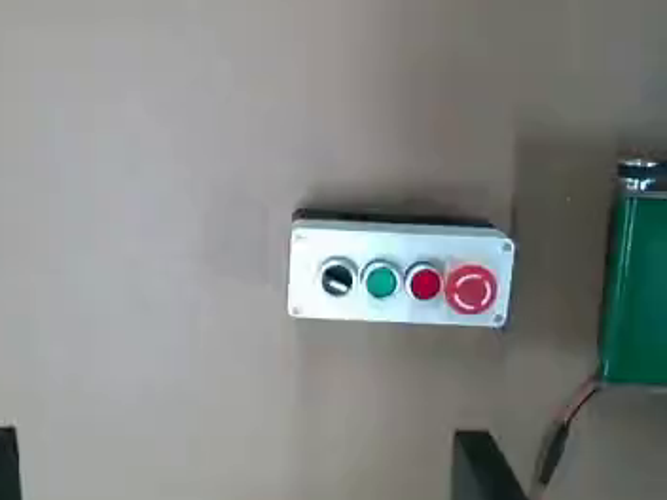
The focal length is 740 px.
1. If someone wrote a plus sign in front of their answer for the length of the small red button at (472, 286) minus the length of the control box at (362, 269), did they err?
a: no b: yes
b
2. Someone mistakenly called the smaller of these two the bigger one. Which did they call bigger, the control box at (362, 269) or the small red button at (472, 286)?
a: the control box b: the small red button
b
